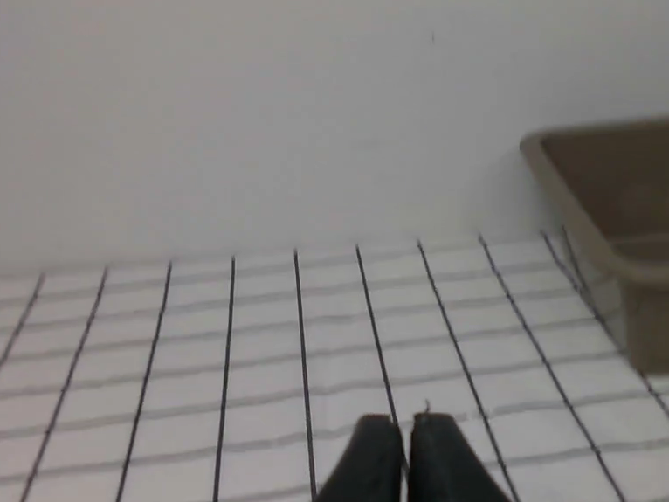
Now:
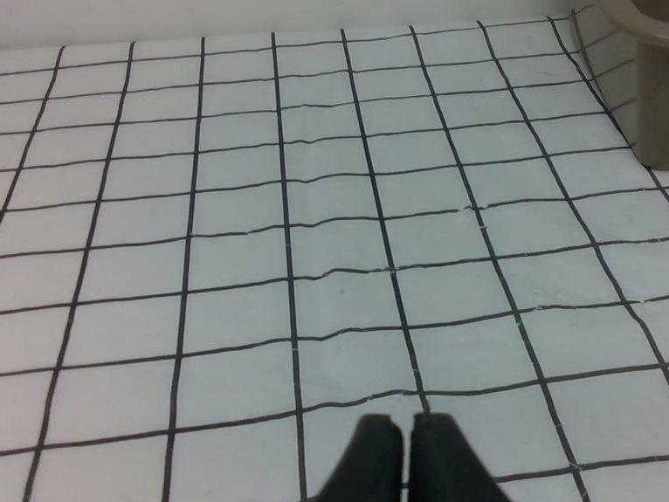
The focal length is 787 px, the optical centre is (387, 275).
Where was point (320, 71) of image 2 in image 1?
[338, 285]
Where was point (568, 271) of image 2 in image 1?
[571, 476]
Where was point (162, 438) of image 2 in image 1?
out of view
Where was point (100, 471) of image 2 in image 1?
out of view
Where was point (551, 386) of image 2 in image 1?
out of view
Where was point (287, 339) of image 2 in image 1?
out of view
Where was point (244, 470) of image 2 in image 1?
out of view
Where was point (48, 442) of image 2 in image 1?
out of view
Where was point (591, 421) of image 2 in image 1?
out of view
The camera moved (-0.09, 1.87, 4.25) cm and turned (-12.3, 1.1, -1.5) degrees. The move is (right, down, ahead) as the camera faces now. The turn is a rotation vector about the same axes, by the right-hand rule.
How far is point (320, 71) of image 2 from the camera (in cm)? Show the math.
In image 1: (338, 285)
Lens distortion: small
With the camera's turn undone = (338, 285) rotated by (12.3, -1.1, 1.5) degrees = (324, 112)
Disparity in y = 112 − 71 = 41 px
Pixels from centre = 112 − 275 = -163 px
Depth = (focal length × move down − pixels from centre × move ahead) ÷ disparity = (787 × 1.87 − (-163) × 4.25) ÷ 41 = (1471.69 − (-692.75)) ÷ 41 = 2164.44 ÷ 41 = 52.8 cm
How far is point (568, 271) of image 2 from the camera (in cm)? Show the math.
In image 1: (571, 476)
Lens distortion: small
With the camera's turn undone = (571, 476) rotated by (12.3, -1.1, 1.5) degrees = (547, 307)
Disparity in y = 307 − 271 = 36 px
Pixels from centre = 307 − 275 = 32 px
Depth = (focal length × move down − pixels from centre × move ahead) ÷ disparity = (787 × 1.87 − 32 × 4.25) ÷ 36 = (1471.69 − 136) ÷ 36 = 1335.69 ÷ 36 = 37.1 cm
